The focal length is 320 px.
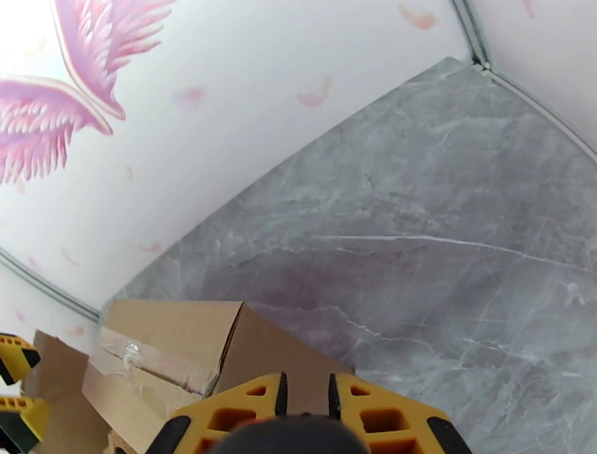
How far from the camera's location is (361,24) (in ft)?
1.349

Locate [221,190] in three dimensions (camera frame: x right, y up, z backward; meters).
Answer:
(-0.165, 0.071, -0.589)

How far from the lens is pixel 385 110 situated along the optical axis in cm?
47.8

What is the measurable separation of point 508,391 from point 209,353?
0.233 meters

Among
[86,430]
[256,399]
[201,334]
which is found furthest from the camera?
[86,430]

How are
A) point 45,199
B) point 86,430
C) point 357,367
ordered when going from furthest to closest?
point 45,199, point 86,430, point 357,367

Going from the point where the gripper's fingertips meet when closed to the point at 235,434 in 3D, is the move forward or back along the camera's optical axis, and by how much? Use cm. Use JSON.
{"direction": "back", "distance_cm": 3.5}

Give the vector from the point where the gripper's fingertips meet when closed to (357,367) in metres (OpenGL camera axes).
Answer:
(0.047, -0.089, -0.196)

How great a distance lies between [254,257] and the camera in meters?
0.469

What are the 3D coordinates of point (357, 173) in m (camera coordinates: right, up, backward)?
(0.071, 0.075, -0.435)

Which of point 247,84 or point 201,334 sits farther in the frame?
point 247,84

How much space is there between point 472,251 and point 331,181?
0.779 feet

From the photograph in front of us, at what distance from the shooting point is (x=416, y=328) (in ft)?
0.898

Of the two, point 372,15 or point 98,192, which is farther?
point 98,192

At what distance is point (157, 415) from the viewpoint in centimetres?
16.3

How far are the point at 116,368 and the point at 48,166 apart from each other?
49.4 cm

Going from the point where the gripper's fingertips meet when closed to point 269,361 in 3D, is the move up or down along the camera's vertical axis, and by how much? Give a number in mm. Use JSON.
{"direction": "down", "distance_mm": 38}

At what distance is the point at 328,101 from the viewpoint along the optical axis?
0.501 meters

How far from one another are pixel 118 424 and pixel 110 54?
1.644 feet

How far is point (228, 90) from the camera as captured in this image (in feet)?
1.508

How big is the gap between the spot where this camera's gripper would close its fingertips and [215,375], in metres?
0.093

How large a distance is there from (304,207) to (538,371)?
0.373 m

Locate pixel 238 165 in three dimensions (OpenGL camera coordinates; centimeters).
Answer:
(-12.5, 11.3, -55.9)

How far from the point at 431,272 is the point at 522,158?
17.4 centimetres

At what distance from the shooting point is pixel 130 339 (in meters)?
0.236

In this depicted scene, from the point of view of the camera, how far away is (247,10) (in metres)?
0.372

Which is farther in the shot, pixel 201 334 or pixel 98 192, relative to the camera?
pixel 98 192
